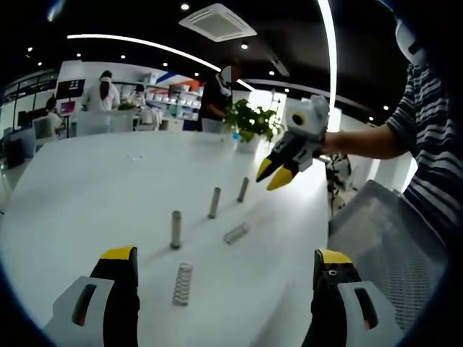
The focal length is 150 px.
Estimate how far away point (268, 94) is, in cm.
495.8
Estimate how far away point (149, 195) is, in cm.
28.4
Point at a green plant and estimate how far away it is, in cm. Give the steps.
Position in the image: (249, 121)
Edge pixels: (225, 113), (277, 133)
Span in pixels = √((277 − 225)² + (133 − 113)²) = 56 px
Real span ≈ 35.6 cm
Distance from the camera = focal length × real span / span in pixels = 150 × 35.6 / 56 = 95.4 cm
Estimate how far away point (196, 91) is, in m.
4.818
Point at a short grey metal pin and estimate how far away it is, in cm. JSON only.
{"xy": [215, 196], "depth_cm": 25.2}
